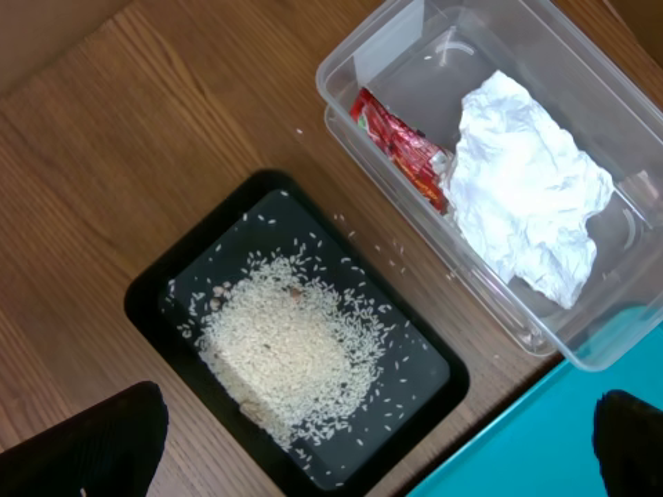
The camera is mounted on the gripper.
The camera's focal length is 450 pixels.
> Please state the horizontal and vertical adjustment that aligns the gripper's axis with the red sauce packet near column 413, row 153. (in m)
Right by 0.029 metres, down by 0.034 metres
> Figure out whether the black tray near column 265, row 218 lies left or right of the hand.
Left
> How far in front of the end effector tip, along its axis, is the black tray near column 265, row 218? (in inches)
13.1 inches
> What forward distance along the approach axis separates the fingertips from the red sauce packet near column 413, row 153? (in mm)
354 millimetres
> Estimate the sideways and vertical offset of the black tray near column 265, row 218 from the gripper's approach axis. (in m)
Left by 0.114 metres, down by 0.092 metres
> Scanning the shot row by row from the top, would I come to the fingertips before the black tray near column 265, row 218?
No
